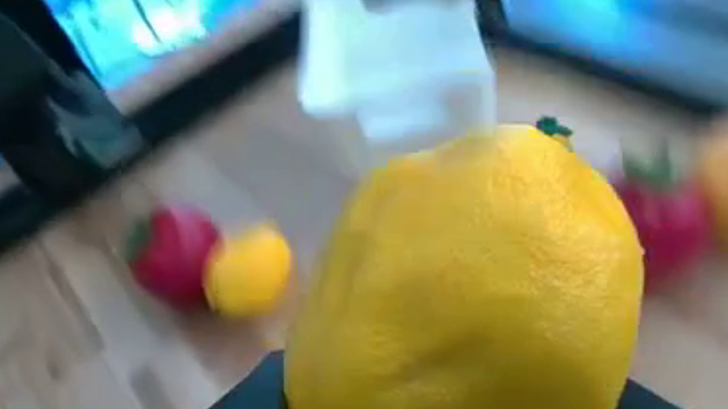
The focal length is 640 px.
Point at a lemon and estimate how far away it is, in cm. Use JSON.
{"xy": [464, 337], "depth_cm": 7.4}
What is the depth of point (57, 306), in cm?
49.8
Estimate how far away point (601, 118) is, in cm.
47.5
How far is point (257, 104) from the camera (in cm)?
61.5
